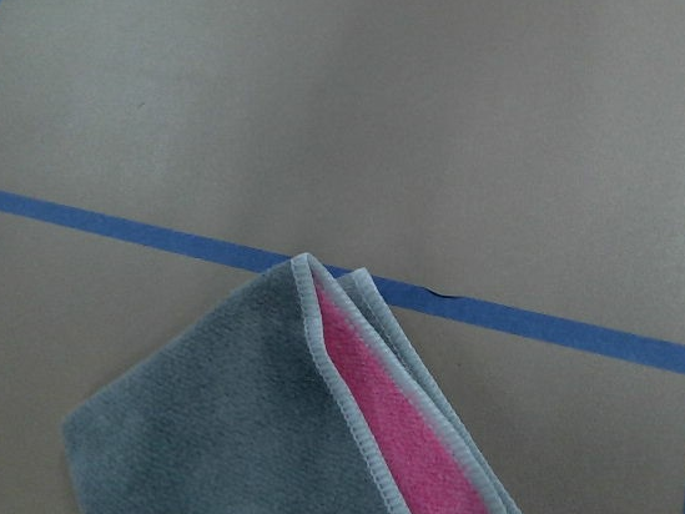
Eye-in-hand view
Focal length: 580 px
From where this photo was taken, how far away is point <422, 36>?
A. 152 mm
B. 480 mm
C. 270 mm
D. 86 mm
C
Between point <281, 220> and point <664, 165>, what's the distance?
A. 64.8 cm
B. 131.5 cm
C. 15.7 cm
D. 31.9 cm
C
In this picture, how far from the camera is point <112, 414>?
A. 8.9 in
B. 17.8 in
A
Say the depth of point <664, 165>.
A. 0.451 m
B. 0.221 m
B
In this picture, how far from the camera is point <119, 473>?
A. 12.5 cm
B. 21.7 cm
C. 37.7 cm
B
